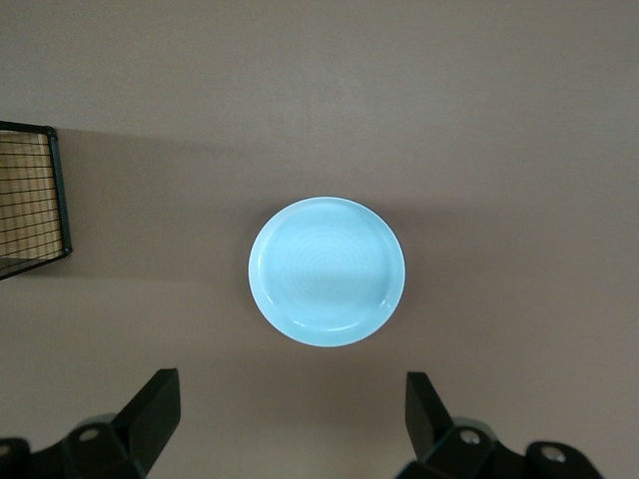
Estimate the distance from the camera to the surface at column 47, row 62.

43.8 cm

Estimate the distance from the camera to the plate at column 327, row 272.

46.8 cm

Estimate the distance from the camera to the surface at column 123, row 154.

45.6 cm

